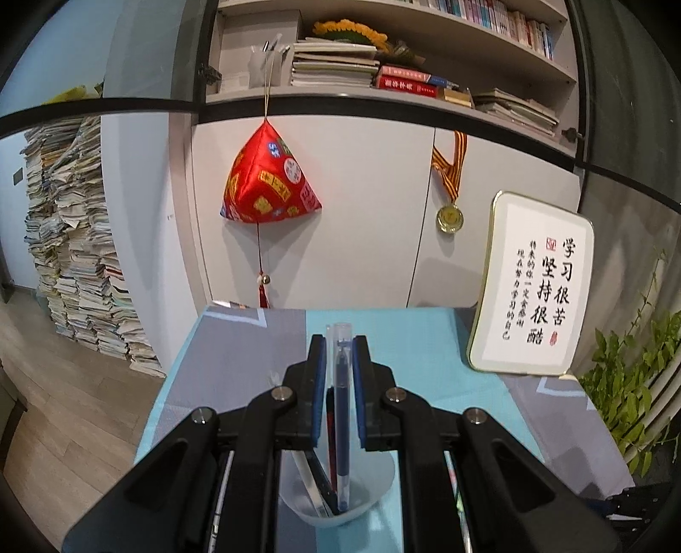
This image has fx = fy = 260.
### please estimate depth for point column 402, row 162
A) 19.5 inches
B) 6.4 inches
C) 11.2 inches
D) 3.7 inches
A)

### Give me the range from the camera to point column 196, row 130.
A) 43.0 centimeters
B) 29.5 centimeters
A)

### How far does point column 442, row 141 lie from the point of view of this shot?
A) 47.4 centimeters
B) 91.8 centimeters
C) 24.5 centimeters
A)

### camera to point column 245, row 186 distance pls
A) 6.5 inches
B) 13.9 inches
B)

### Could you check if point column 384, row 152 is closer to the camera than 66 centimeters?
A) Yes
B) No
A)

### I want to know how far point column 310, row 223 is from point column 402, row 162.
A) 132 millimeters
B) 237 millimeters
B)

